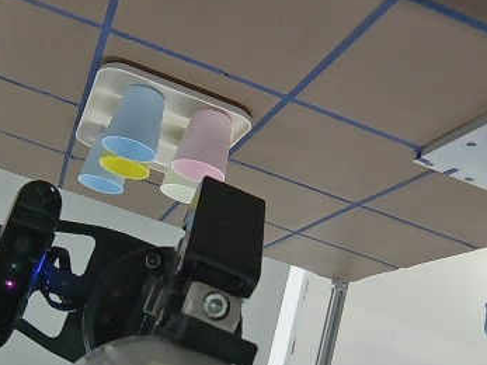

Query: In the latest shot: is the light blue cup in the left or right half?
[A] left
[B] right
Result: [A]
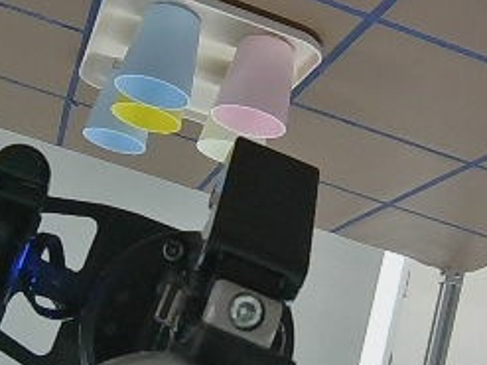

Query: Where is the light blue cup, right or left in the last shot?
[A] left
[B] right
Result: [A]
